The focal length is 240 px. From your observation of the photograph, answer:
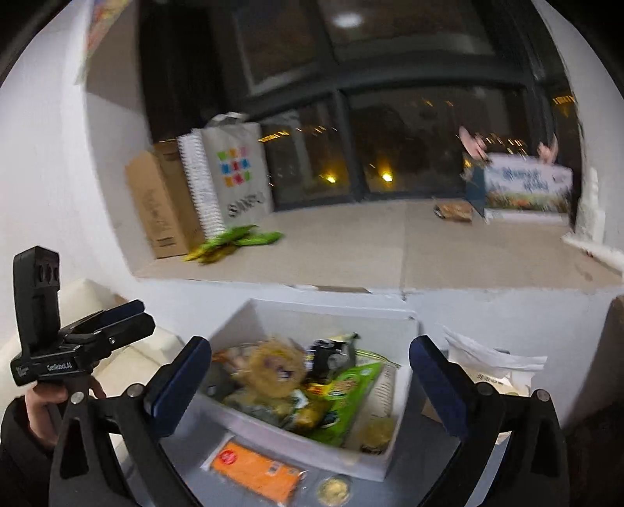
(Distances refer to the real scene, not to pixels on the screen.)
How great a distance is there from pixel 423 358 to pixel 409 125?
808 mm

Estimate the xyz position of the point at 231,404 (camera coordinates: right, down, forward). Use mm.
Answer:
(-102, 179, 273)

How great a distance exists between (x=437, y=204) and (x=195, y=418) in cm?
82.8

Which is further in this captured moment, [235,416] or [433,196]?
[433,196]

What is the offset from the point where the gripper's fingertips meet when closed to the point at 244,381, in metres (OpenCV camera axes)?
(-0.084, 0.108, 0.153)

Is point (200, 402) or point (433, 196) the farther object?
point (433, 196)

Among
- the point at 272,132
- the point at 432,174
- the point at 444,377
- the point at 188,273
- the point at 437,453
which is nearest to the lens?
the point at 444,377

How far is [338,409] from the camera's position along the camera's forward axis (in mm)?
264

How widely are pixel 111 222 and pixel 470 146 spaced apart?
4.014 feet

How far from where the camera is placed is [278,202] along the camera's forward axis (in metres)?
1.004

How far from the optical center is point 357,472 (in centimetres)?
19.3

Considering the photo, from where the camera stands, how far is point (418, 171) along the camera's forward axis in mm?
709

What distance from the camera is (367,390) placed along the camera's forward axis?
0.898ft

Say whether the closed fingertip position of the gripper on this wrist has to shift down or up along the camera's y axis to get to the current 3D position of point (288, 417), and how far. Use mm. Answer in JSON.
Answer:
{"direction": "down", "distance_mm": 146}

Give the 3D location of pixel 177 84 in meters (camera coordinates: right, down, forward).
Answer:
(-0.647, -0.926, 0.789)

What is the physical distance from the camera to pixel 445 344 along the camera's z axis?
34.2 cm

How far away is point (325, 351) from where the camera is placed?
0.324 meters

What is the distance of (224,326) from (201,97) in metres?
1.219

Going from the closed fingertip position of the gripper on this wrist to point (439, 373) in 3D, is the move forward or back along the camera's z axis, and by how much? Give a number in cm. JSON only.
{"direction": "back", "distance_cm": 5.1}

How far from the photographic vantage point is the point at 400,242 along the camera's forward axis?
475 mm

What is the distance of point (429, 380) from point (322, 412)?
0.223 m

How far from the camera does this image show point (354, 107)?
68.4cm

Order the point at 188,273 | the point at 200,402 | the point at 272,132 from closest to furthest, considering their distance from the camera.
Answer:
the point at 200,402 < the point at 188,273 < the point at 272,132

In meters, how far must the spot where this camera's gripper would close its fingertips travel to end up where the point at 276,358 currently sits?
0.201

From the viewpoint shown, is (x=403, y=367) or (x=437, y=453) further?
(x=403, y=367)

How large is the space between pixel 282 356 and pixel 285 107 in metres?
0.851

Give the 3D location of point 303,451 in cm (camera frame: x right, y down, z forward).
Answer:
(-0.5, 19.1, 20.1)
